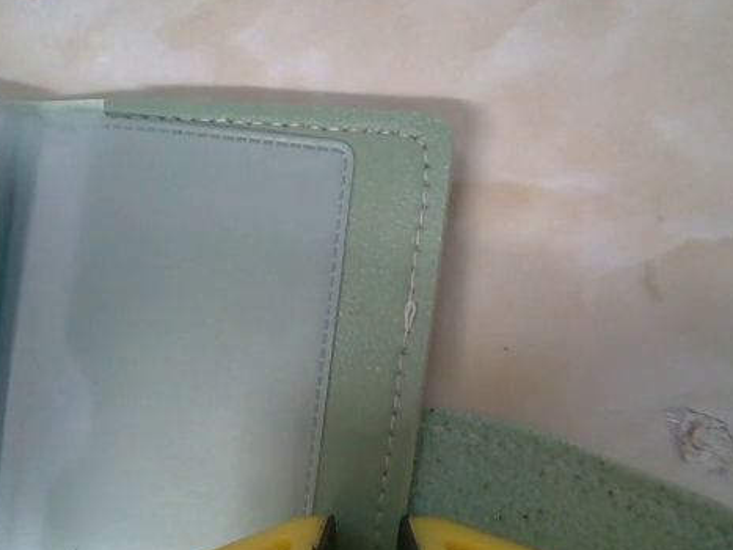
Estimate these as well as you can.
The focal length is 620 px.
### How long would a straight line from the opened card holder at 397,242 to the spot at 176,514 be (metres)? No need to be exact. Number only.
0.06

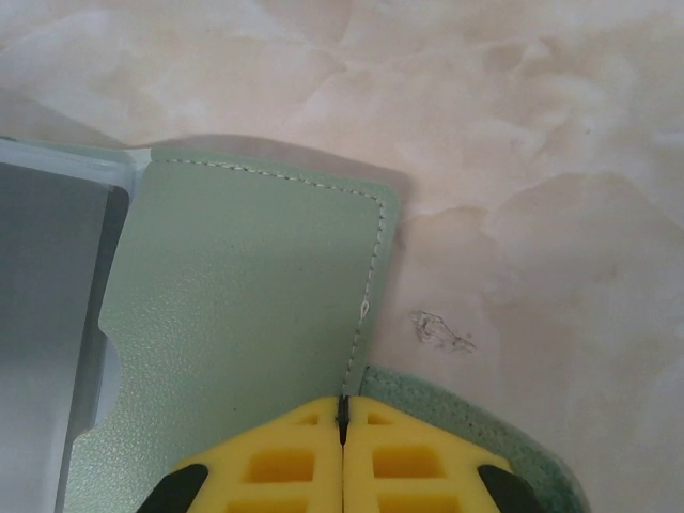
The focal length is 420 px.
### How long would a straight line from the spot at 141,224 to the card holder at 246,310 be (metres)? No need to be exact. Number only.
0.03

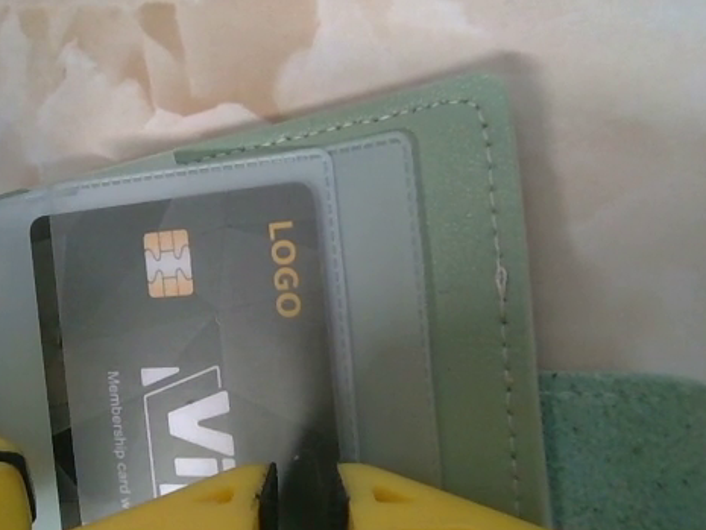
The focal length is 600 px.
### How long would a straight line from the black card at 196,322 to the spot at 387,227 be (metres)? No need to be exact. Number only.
0.04

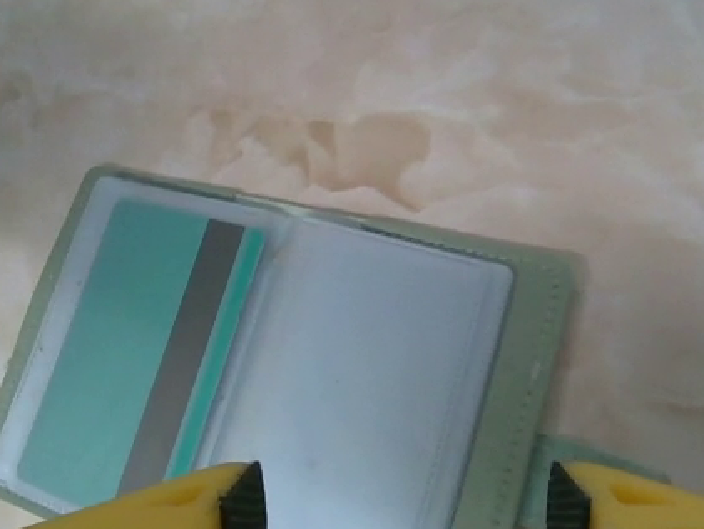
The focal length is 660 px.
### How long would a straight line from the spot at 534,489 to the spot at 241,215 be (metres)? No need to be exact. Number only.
0.11

